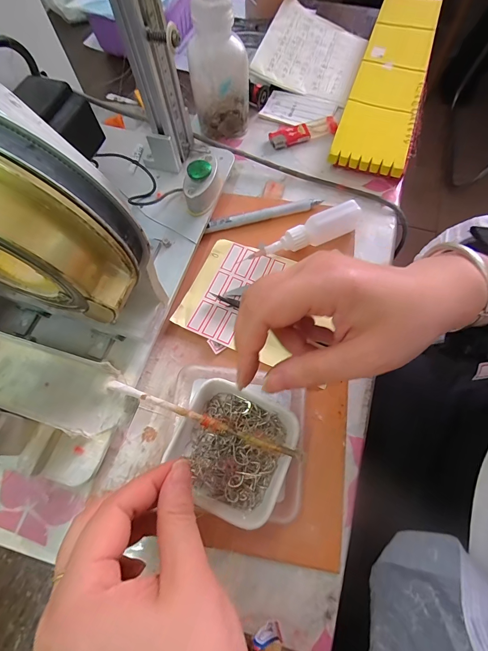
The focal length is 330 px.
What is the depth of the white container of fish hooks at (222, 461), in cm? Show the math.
Opposite edges: (258, 389), (202, 510)
True size ≈ 9.9 cm
Apparent size = sqrt((258 - 202)^2 + (510 - 389)^2) = 133 px
Distance = focal length * true size / apparent size = 330 * 9.9 / 133 = 24.6 cm
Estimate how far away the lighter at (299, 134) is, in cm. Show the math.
Opposite edges: (269, 141), (338, 124)
True size ≈ 8.6 cm
Apparent size = sqrt((338 - 269)^2 + (141 - 124)^2) = 71 px
Distance = focal length * true size / apparent size = 330 * 8.6 / 71 = 40.0 cm
